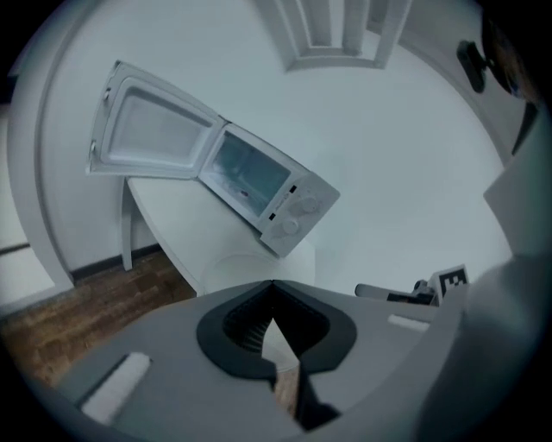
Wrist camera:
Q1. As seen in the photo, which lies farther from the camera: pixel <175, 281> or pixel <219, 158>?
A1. pixel <175, 281>

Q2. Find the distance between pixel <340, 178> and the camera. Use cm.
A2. 61.1

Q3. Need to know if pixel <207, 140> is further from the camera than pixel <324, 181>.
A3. yes

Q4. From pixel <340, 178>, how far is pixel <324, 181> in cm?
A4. 39.4

